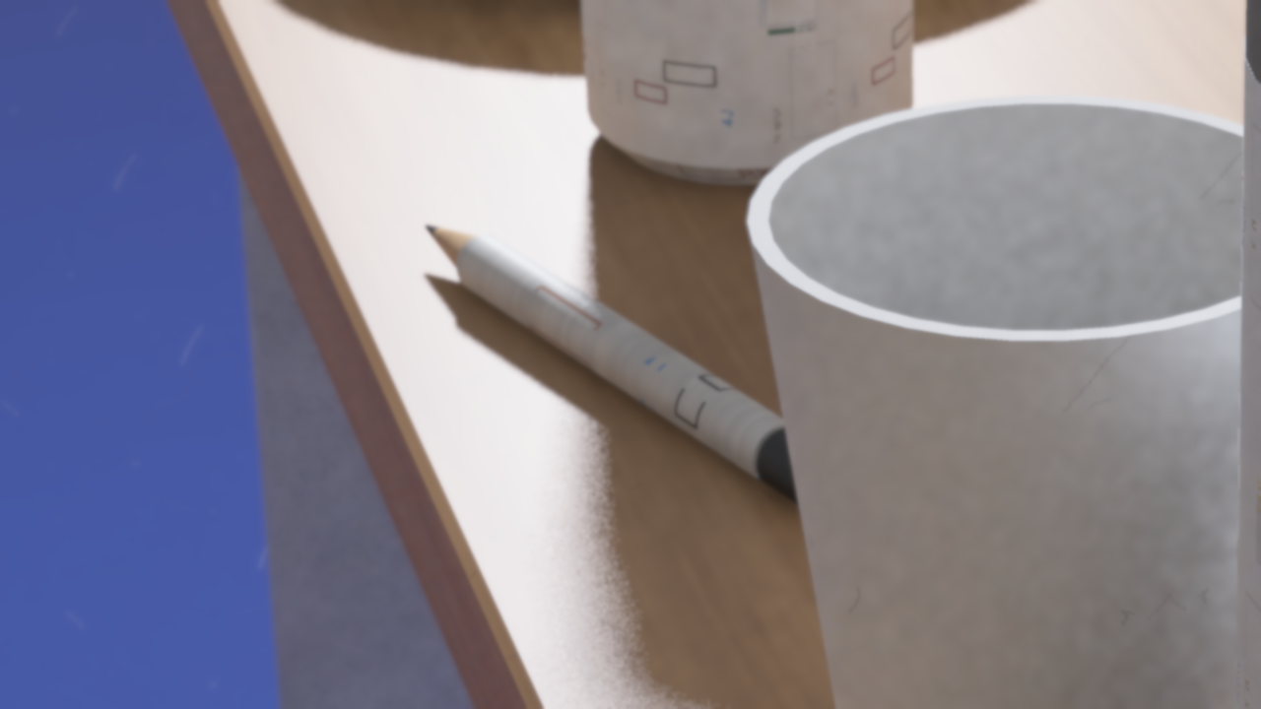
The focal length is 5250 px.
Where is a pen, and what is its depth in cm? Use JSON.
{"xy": [624, 354], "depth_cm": 92.2}
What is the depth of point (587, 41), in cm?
101.5
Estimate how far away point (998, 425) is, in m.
0.733
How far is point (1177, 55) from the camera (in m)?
1.057
